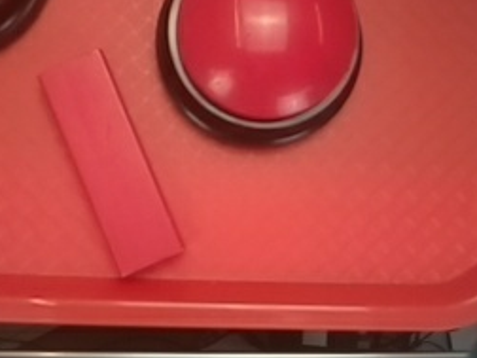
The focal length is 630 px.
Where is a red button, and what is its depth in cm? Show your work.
Pixel: (262, 25)
Edge pixels: (167, 34), (358, 34)
Size in pixels = 358 - 167 = 191 px
True size ≈ 7.5 cm
Distance = focal length · true size / size in pixels = 630 · 7.5 / 191 = 24.7 cm
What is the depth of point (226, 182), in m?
0.268
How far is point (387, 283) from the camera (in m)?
0.270
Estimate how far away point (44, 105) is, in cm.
26.5
